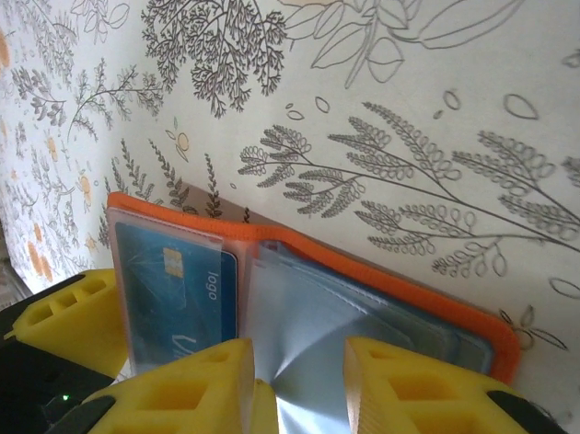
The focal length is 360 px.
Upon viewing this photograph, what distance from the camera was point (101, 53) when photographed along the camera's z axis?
17.9 cm

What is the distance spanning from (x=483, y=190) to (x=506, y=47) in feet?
0.093

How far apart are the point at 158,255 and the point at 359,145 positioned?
83mm

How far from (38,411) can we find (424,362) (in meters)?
0.176

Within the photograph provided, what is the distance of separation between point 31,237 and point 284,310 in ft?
1.238

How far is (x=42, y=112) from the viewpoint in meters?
0.261

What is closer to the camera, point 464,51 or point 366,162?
point 464,51

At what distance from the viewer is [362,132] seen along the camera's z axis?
9.2 centimetres

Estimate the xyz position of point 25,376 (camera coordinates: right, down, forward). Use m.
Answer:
(-0.114, 0.069, 0.155)

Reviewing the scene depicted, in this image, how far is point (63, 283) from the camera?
0.176 m

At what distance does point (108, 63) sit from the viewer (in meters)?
0.177

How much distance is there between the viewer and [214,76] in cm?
12.6

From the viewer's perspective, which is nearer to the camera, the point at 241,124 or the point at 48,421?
the point at 241,124

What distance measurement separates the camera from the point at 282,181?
4.55 inches

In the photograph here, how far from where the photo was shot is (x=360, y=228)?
100 mm

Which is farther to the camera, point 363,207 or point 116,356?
point 116,356

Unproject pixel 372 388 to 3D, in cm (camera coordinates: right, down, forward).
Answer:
(1.5, 3.1, 6.5)

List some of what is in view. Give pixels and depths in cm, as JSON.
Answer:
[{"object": "floral tabletop", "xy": [411, 135], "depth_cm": 8.4}]
